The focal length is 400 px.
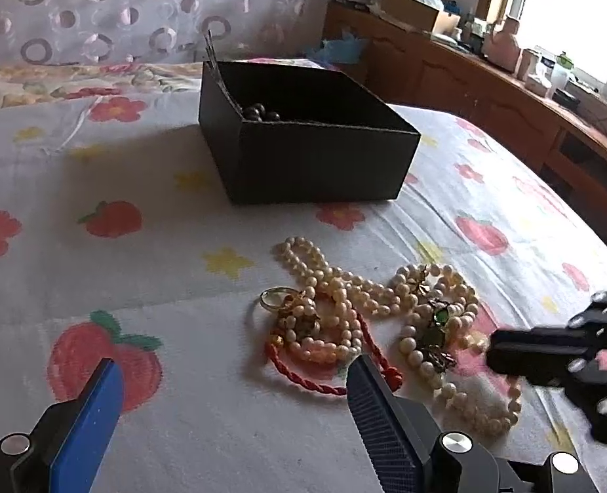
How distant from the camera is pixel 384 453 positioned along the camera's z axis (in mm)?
86

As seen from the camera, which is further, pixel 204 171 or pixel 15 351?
pixel 204 171

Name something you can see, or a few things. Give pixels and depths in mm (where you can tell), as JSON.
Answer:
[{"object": "black open box", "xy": [303, 136], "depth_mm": 224}, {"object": "red cord bracelet", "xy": [303, 375]}, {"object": "cluttered wooden cabinet", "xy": [499, 77], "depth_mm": 1279}, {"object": "gold ring", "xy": [276, 299]}]

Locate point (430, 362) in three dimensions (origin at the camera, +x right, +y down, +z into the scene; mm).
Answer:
(62, 54, 181)

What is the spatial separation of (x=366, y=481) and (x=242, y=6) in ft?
7.024

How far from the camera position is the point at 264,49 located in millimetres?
1998

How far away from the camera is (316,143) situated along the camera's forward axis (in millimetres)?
231

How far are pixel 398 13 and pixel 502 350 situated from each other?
1.918 metres

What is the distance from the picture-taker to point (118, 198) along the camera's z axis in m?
0.224

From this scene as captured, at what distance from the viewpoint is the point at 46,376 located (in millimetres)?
131

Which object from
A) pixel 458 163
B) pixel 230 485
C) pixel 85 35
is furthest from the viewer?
pixel 85 35

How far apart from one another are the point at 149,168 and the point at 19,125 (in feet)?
0.474

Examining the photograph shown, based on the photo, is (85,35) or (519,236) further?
(85,35)

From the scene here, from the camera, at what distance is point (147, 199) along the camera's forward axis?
0.230 metres

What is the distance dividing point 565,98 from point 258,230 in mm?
1630

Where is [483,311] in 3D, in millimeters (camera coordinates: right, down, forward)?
(110, 38, 225)

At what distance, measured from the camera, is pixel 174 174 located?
256mm

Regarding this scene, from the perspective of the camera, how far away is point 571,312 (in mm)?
250
